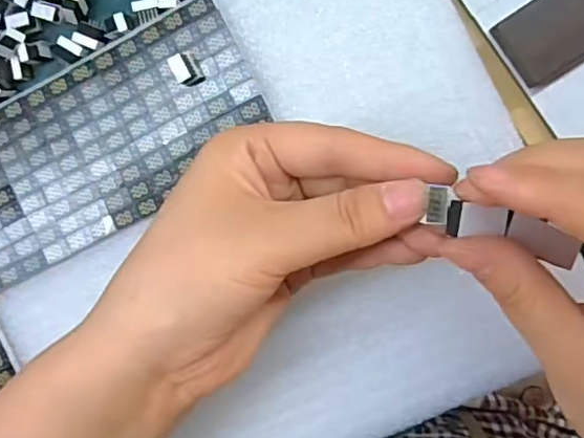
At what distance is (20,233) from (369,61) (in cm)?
17.6

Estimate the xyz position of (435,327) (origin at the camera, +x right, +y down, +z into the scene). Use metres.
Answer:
(0.062, 0.046, 0.272)

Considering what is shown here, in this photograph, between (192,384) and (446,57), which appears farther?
(446,57)

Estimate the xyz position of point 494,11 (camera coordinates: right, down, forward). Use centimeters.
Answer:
(8.6, -8.9, 25.1)

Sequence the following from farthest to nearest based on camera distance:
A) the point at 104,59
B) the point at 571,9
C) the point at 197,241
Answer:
the point at 104,59 > the point at 571,9 > the point at 197,241

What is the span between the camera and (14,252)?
0.939 feet

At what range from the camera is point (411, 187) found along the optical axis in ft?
0.630

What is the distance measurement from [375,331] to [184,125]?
0.405ft

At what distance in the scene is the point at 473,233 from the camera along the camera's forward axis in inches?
7.43

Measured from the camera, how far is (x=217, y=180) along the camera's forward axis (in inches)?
7.97

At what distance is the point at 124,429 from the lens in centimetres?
20.6

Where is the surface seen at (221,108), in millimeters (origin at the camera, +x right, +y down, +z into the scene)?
(-31, -48, 263)

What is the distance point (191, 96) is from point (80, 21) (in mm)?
67

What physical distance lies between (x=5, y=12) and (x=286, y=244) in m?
0.188

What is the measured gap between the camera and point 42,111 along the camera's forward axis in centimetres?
27.5

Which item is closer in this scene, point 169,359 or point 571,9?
point 169,359

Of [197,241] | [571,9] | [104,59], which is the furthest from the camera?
[104,59]

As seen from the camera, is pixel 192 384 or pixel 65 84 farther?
pixel 65 84

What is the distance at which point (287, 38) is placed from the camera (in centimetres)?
25.7

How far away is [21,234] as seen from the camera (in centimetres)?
28.4

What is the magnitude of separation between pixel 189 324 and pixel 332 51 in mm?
133

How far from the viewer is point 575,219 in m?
0.158

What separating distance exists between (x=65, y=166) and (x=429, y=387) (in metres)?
0.188
